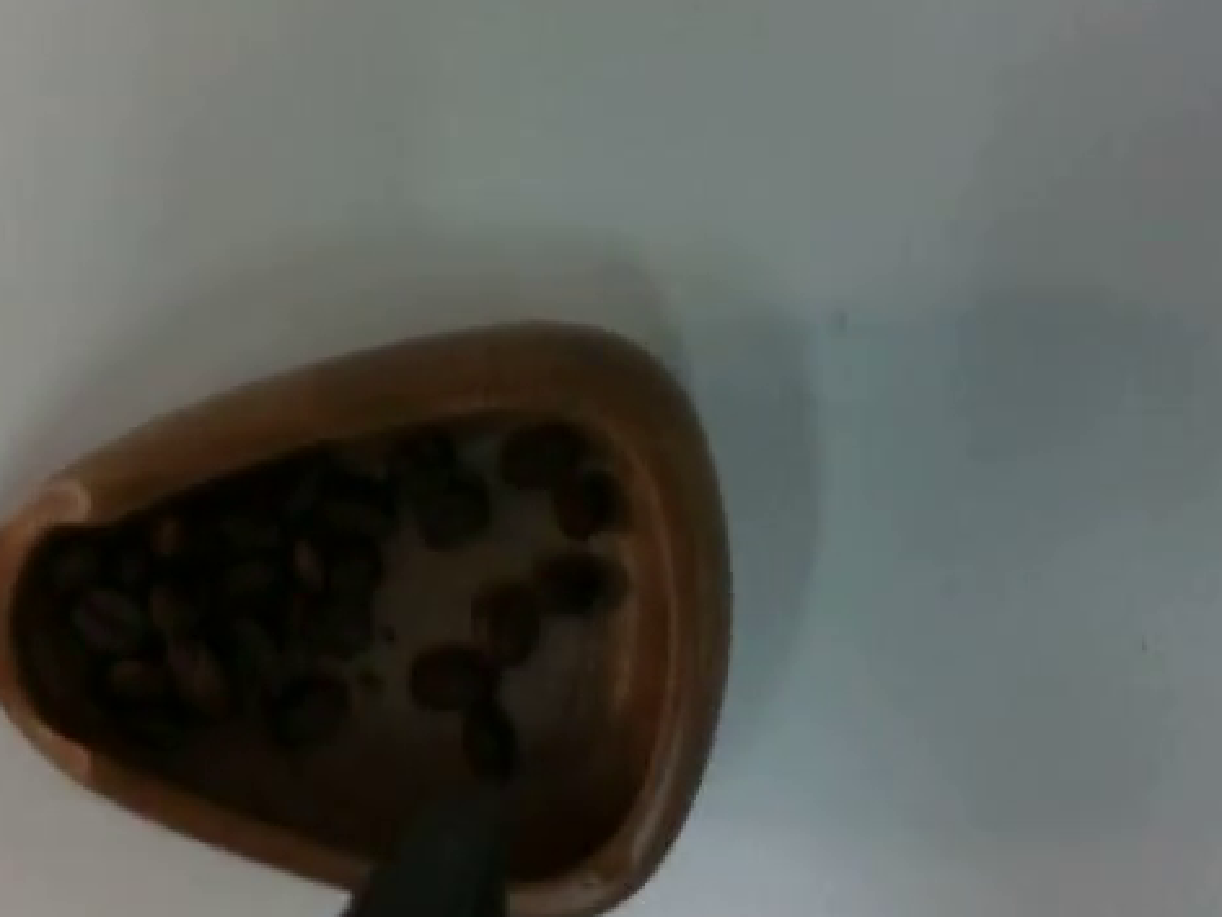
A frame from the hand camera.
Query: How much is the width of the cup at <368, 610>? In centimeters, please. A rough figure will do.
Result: Something like 9 cm.
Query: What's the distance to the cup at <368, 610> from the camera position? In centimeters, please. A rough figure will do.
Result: 21 cm.
